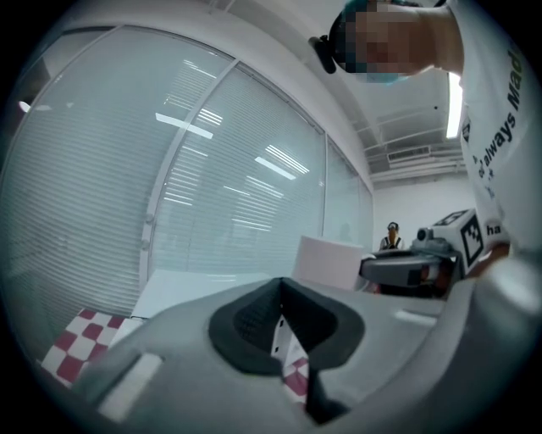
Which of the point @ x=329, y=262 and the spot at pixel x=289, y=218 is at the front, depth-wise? the point @ x=329, y=262
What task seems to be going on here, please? Handling a hand-held gripper device
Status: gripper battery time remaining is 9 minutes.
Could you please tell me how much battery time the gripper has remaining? The gripper has 9 minutes of battery time remaining.
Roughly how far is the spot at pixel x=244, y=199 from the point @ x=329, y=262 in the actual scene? around 622 mm
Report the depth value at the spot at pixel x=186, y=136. around 490 mm
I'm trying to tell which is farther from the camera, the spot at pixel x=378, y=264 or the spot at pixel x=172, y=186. the spot at pixel x=172, y=186
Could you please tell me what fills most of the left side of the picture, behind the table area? It is a large glass partition with horizontal blinds.
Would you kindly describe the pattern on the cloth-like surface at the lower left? It has a checkered pattern of dark red and white squares.
